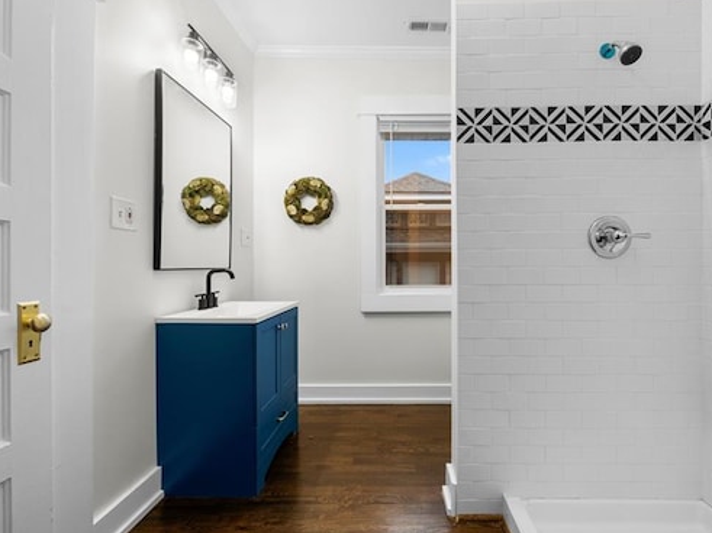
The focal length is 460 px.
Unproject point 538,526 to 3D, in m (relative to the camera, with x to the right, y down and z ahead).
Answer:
(0.67, 0.95, 1.62)

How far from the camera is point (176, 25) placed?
7.39 ft

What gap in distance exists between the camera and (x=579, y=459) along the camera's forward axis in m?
1.67

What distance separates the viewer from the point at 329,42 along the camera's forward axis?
3.22 meters

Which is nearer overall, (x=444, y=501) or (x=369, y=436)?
(x=444, y=501)

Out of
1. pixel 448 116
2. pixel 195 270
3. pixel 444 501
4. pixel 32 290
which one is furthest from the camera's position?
pixel 448 116

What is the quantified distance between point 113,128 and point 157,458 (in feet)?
4.42

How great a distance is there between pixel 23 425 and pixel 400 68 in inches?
117

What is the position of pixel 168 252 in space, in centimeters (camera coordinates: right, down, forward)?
(-83, -6, 216)

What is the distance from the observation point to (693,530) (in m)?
1.55

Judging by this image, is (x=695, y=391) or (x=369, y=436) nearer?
(x=695, y=391)

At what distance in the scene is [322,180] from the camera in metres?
3.30

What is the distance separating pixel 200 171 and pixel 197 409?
1.19 metres

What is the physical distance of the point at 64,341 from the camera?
4.54ft

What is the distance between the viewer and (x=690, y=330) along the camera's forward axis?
1.61 meters

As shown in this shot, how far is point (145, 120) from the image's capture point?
1990mm

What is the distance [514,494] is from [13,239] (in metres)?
1.78

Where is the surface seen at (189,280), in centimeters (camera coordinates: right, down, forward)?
(-83, 7, 241)

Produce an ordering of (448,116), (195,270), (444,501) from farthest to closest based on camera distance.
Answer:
(448,116) → (195,270) → (444,501)

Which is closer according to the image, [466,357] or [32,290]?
[32,290]

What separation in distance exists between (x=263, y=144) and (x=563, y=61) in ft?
7.22

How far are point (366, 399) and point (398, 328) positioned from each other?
21.6 inches

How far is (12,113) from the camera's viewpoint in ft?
3.84
